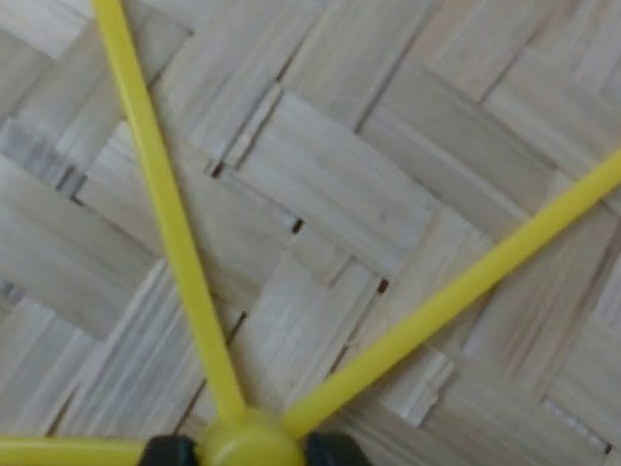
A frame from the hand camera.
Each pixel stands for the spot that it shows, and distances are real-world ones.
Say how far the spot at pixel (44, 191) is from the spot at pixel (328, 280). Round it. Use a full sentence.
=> The actual distance between the spot at pixel (44, 191) and the spot at pixel (328, 280) is close to 0.04m.
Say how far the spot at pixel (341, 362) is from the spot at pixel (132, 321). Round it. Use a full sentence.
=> The actual distance between the spot at pixel (341, 362) and the spot at pixel (132, 321) is close to 0.03m.
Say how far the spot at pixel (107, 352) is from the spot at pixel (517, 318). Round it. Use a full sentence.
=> The actual distance between the spot at pixel (107, 352) and the spot at pixel (517, 318) is close to 0.06m.
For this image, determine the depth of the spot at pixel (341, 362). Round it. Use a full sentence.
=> The camera's distance to the spot at pixel (341, 362) comes out to 0.13m.
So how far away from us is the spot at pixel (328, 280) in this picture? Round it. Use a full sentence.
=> Along the camera's viewing axis, the spot at pixel (328, 280) is 0.13m out.
